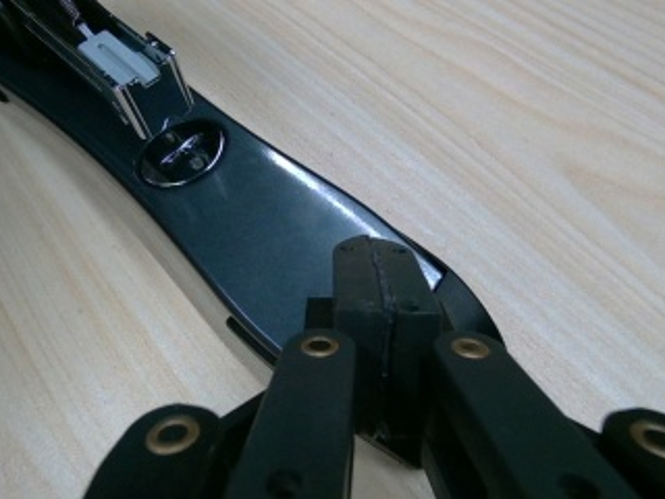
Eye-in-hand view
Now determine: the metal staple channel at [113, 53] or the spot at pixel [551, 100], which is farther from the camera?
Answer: the spot at pixel [551, 100]
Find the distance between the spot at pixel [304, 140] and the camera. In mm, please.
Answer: about 158 mm
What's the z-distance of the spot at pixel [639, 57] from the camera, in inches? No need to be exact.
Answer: about 7 in
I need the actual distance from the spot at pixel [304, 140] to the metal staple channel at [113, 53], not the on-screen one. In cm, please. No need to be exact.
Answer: about 6 cm
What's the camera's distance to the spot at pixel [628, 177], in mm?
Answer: about 147 mm
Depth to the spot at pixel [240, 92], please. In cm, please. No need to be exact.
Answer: about 17 cm
